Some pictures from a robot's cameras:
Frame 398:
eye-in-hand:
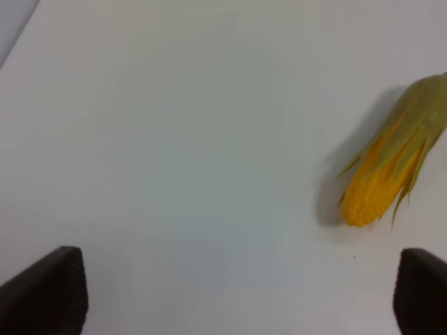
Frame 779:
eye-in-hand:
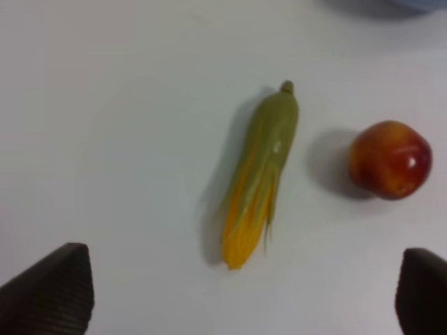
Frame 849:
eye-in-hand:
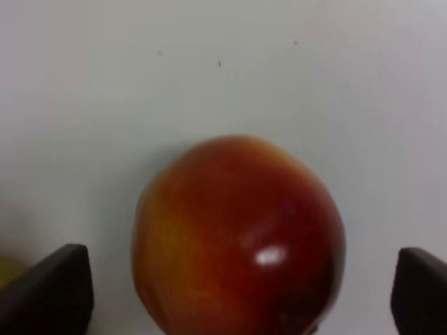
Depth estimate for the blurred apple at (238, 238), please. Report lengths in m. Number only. 0.108
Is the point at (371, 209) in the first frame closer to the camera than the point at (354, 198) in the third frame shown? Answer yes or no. No.
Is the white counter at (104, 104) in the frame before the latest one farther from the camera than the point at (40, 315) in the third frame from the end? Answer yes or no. Yes.
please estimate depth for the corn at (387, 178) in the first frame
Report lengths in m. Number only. 0.352
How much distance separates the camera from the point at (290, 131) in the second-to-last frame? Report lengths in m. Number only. 0.405
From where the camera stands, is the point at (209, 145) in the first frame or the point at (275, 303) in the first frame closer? point at (275, 303) in the first frame
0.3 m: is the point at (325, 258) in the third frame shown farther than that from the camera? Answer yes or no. No.
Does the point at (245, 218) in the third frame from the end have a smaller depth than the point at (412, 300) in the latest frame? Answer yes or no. No.
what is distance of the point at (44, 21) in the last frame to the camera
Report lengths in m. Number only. 0.155
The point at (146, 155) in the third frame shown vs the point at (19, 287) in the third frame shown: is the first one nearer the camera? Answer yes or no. No.
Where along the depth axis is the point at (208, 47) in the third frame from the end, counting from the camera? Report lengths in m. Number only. 0.479
